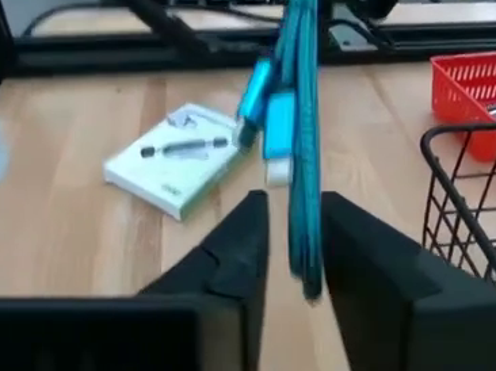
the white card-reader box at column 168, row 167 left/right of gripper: Left.
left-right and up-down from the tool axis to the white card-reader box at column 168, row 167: Left 3.1 in, then down 3.9 in.
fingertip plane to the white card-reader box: 9.4 in.
